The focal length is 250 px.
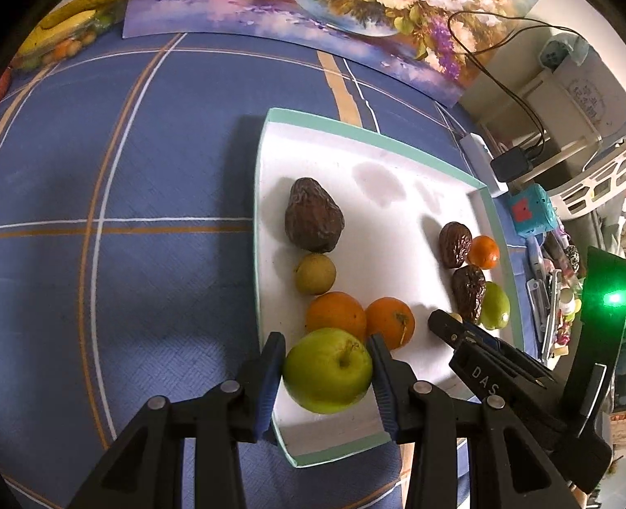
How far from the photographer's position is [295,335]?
0.15 m

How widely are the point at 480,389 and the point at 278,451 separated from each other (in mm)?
123

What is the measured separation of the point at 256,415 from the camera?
6.5 centimetres

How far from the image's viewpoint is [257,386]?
0.08m

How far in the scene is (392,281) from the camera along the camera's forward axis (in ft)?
0.63

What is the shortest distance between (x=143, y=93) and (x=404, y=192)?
0.897ft

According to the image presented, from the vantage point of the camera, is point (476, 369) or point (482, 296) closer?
point (476, 369)

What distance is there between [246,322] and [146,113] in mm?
192

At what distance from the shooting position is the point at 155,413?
0.06 meters

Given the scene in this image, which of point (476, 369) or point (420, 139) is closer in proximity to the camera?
point (476, 369)

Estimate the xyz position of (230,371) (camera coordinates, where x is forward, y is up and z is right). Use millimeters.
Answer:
(130, -67, -49)

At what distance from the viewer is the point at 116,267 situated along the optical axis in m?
0.12

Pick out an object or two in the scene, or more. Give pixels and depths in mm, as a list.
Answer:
- white tray [351, 131]: 199 mm
- blue checked tablecloth [113, 189]: 131 mm
- green apple [327, 374]: 90 mm

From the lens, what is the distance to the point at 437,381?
179 mm

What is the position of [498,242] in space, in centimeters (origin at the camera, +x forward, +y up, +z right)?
(26.3, 2.0, 23.9)

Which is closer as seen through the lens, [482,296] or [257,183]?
[257,183]

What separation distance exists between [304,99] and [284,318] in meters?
0.21

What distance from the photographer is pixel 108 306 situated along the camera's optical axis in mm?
111
